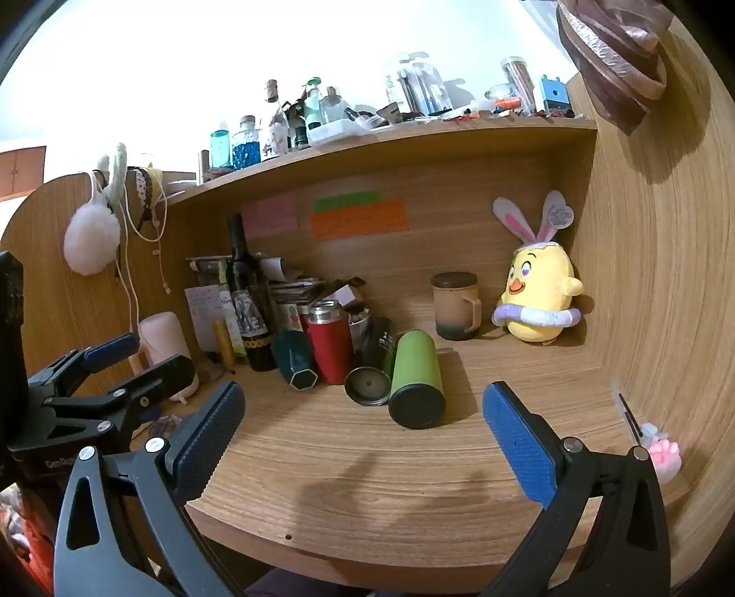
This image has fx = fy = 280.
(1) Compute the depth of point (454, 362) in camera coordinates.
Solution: 45.0 cm
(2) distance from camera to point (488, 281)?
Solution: 56.0 cm
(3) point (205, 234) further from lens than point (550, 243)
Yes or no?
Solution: yes
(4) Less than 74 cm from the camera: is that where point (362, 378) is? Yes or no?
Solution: yes
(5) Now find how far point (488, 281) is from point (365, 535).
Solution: 52.3 cm
